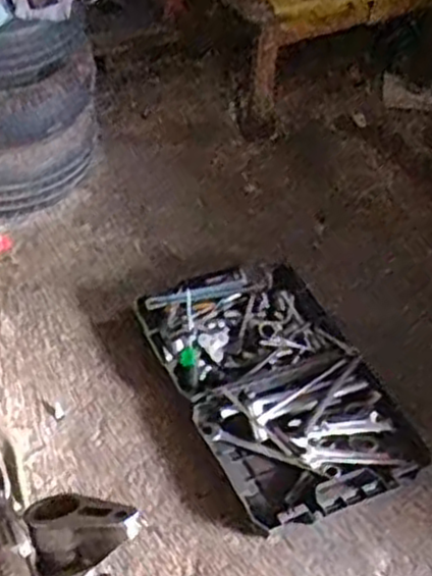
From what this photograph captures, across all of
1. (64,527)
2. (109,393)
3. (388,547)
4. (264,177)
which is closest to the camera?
(64,527)

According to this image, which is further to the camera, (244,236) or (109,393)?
(244,236)

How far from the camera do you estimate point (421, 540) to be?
1.474 meters

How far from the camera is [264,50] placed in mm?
2154

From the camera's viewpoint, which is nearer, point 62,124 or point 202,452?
point 202,452

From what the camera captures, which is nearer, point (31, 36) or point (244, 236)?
point (31, 36)

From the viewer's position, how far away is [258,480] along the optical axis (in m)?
1.513

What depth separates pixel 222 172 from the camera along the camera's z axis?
2156 mm

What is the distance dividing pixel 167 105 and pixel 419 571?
4.973 ft

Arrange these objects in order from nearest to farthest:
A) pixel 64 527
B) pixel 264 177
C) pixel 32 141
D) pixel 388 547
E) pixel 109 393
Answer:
pixel 64 527 < pixel 388 547 < pixel 109 393 < pixel 32 141 < pixel 264 177

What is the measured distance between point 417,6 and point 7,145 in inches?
48.67

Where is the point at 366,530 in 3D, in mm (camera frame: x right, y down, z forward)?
(289, 466, 1472)

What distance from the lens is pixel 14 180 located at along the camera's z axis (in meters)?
1.904

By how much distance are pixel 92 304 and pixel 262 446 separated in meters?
0.561

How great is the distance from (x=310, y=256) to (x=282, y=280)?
0.604 feet

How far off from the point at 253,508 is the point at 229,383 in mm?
273

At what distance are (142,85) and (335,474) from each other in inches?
54.88

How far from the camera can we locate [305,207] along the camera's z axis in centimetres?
213.2

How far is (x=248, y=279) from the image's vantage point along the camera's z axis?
181.2 cm

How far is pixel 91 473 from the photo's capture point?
4.918 ft

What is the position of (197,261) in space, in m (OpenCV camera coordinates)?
(-0.048, -0.065, 1.967)

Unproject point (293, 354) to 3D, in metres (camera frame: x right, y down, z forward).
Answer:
(0.172, 0.147, 1.717)

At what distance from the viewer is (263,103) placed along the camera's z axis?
7.209ft
